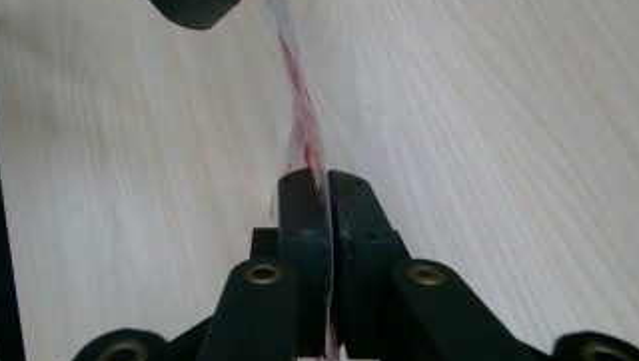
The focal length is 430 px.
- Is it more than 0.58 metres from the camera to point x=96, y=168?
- No.
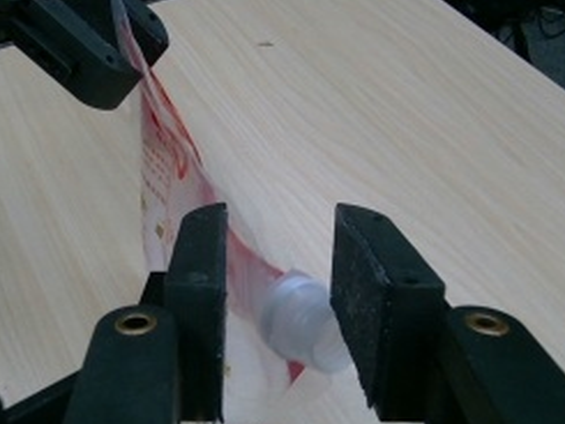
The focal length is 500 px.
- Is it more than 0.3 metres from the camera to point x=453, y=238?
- Yes.
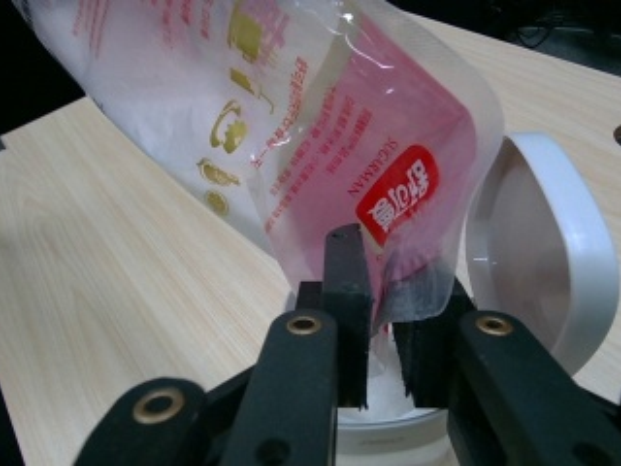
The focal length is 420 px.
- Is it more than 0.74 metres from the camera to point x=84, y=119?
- No.
